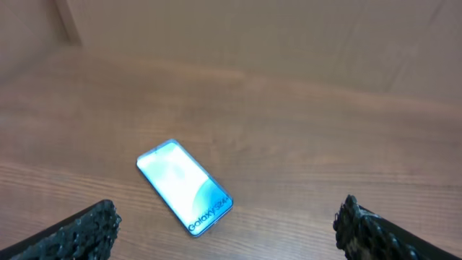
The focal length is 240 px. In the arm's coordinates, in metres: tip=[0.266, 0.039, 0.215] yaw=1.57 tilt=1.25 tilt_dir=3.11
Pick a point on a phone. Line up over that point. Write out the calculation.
Phone: pixel (185, 185)
Spot straight below the gripper: below the picture
Offset right in the picture ≈ -0.048 m
Offset up in the picture ≈ 0.145 m
Picture right, in the arm's axes = (cos(yaw), sin(yaw)) = (cos(1.57), sin(1.57)) = (0.001, 1.000)
Picture up, in the arm's axes = (-sin(yaw), cos(yaw)) = (-1.000, 0.001)
Move = offset right × picture right + offset up × picture up = -0.048 × (0.001, 1.000) + 0.145 × (-1.000, 0.001) = (-0.145, -0.048) m
New position = tip + move = (0.266, 0.039) + (-0.145, -0.048) = (0.121, -0.009) m
Length of the move = √((-0.145)² + (-0.048)²) = 0.153 m
Lined up already (within 0.02 m)? 0.153 ≥ 0.02, so no
